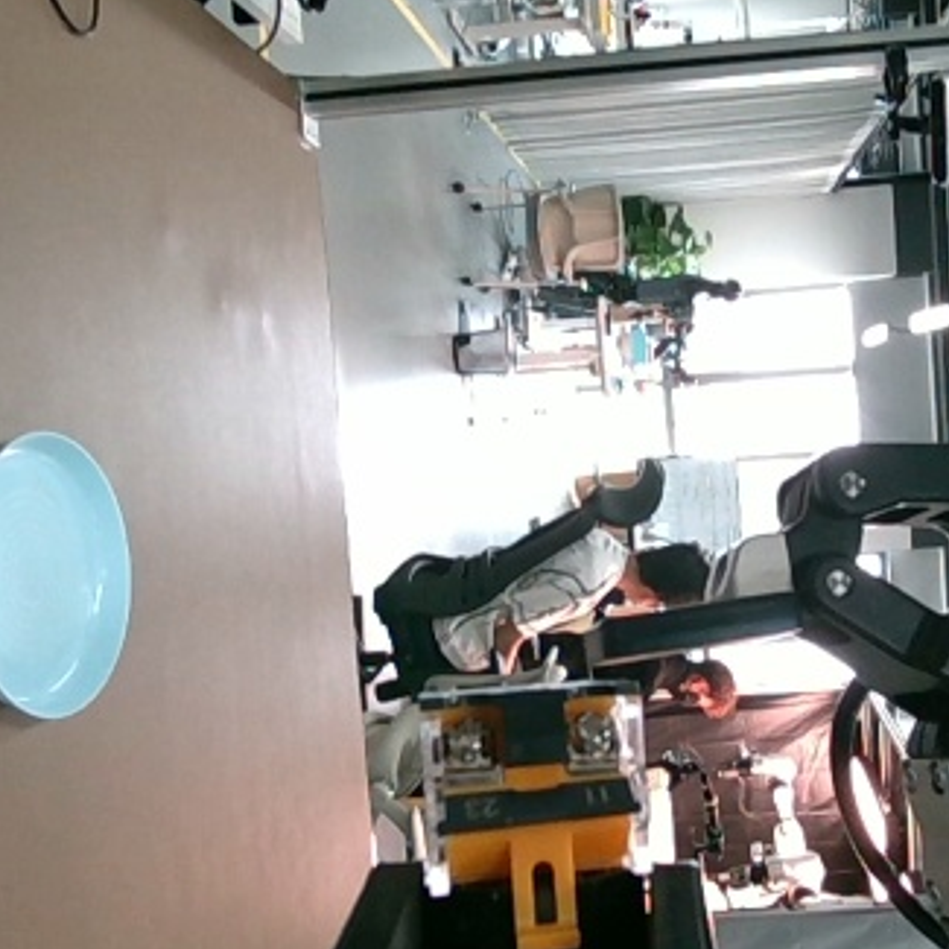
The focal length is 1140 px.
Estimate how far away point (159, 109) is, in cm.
97.4
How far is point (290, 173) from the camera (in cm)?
131.3
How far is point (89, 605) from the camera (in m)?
0.796
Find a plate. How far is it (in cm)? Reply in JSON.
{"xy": [36, 553], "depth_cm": 73.9}
